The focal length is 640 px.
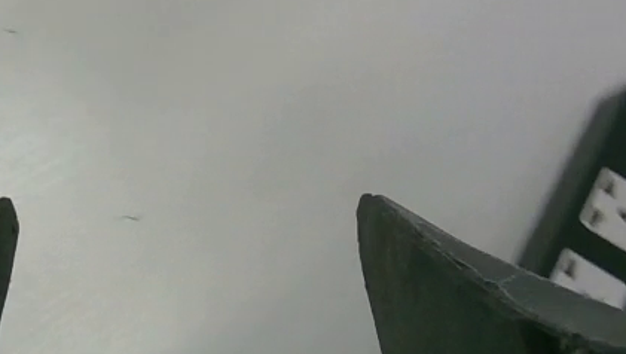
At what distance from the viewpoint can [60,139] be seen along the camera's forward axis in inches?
14.16

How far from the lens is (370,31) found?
1.305 ft

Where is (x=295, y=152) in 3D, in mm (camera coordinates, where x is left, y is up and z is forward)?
(12, 14, 379)

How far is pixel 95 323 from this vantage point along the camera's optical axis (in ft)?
1.136

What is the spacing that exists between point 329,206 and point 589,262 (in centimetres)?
13.1

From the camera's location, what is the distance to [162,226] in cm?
36.0

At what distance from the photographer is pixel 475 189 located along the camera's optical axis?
39.0 cm

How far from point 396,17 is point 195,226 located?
0.176 m

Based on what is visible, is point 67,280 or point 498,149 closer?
point 67,280

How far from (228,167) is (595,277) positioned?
0.635 feet

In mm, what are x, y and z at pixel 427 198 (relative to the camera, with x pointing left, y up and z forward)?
(-62, -12, 385)

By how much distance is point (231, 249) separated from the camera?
14.33 inches

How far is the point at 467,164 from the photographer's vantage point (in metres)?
0.392

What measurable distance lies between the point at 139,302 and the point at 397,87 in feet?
0.641

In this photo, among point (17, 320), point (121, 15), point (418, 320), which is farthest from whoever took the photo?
point (121, 15)

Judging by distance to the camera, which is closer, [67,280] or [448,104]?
[67,280]

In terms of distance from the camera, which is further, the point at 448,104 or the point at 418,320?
the point at 448,104

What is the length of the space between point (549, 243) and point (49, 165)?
0.894ft

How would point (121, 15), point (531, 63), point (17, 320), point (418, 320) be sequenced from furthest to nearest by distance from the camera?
point (531, 63) → point (121, 15) → point (17, 320) → point (418, 320)

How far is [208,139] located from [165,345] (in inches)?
4.67

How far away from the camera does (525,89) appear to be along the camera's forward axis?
405 millimetres

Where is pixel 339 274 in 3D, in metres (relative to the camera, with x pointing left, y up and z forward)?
(-0.013, -0.054, 0.371)

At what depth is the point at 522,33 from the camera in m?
0.411
